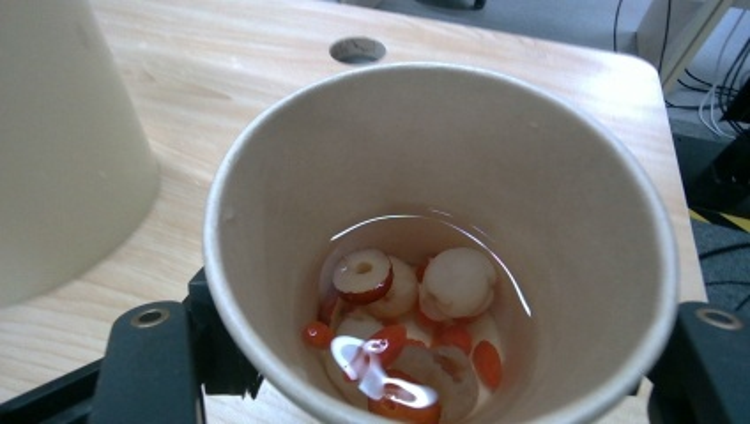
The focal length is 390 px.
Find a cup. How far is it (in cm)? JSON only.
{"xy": [434, 142], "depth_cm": 11.1}
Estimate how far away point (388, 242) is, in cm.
13.9
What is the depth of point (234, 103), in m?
0.29
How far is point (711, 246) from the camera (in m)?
0.95
